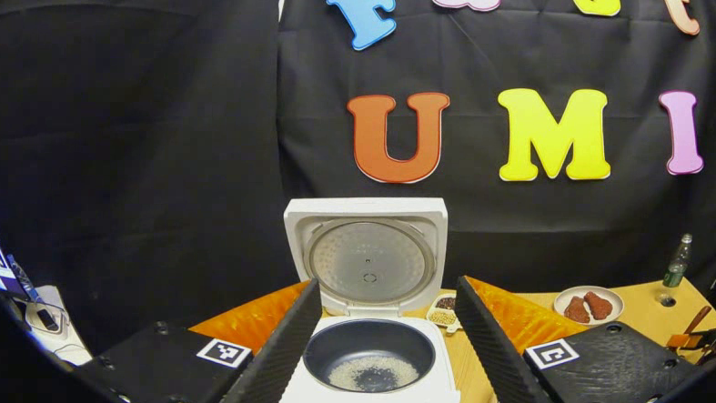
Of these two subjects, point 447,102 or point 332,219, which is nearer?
point 332,219

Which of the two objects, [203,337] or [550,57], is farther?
[550,57]

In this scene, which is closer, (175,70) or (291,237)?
(291,237)

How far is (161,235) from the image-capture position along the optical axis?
0.626 metres

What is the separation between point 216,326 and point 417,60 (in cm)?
82.1

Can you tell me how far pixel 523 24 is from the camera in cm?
55.1

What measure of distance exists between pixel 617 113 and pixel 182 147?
116.5 centimetres

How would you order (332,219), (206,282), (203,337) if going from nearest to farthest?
(203,337)
(332,219)
(206,282)

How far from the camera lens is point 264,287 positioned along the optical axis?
0.869m

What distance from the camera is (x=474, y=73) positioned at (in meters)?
0.657

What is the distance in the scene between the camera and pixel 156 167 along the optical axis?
60.3 cm

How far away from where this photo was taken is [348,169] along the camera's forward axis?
848mm

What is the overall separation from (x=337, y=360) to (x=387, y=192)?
1.762 ft

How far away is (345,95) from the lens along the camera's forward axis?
0.815 m

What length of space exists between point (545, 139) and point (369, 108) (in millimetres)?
500

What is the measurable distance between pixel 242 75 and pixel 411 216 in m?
0.727

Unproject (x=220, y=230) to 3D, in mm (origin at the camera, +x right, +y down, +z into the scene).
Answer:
(-389, 105, 757)

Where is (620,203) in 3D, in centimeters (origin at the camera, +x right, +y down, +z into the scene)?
(69.9, 4.2, 55.2)

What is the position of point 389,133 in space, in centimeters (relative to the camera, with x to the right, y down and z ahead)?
(8.7, -21.5, 78.2)

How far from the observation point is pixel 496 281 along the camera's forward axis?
28.91 inches

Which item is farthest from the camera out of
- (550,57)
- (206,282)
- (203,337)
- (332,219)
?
(206,282)

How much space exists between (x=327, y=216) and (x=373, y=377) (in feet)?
0.968

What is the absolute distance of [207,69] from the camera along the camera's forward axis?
0.659m
